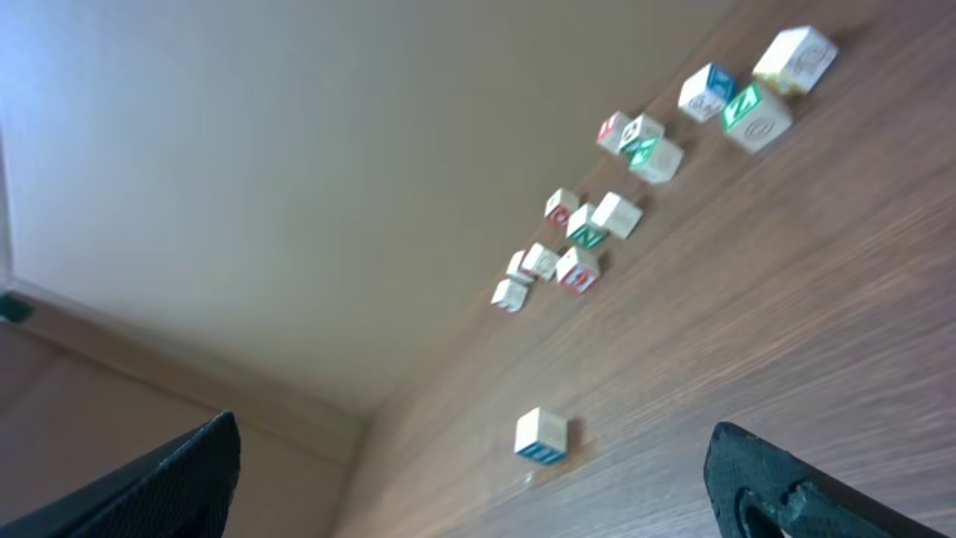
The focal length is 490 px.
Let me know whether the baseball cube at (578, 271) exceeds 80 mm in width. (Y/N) N
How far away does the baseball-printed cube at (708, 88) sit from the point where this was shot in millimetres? 404 mm
